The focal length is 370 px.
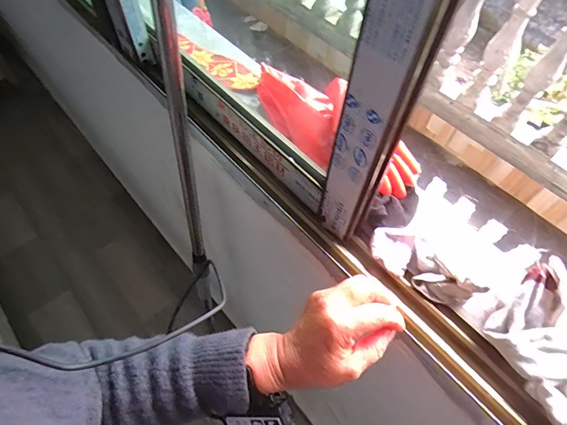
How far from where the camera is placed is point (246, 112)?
477 mm

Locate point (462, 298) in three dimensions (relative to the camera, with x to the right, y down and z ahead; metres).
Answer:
(0.205, 0.099, 0.421)

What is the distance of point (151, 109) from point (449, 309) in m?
1.162

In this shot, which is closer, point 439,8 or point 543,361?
point 439,8

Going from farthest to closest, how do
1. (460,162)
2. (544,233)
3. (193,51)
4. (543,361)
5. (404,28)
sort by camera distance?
(460,162) > (544,233) > (193,51) > (543,361) > (404,28)

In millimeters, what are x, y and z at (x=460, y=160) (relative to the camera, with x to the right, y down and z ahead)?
(897, -265, 1856)

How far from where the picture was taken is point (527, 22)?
1.451 metres

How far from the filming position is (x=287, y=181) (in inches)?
19.77

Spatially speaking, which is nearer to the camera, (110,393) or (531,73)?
(110,393)

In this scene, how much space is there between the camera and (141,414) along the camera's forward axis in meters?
0.332

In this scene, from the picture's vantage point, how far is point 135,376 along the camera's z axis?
1.104 ft

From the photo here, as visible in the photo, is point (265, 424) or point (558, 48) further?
point (558, 48)

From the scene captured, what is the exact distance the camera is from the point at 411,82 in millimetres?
262

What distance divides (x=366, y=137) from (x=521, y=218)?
68.26 inches

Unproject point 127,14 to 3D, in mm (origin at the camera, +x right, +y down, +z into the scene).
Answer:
(-274, -348, 645)

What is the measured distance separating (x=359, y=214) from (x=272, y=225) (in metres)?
0.356

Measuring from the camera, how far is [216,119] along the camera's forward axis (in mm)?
581

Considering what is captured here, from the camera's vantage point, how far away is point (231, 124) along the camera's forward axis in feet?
1.812

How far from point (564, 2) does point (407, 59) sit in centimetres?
157.4

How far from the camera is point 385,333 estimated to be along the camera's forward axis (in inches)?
13.44

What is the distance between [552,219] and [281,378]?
1.794m

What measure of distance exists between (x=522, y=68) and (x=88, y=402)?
1.843 metres

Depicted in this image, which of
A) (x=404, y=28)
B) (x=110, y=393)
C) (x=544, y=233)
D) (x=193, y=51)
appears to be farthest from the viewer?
(x=544, y=233)
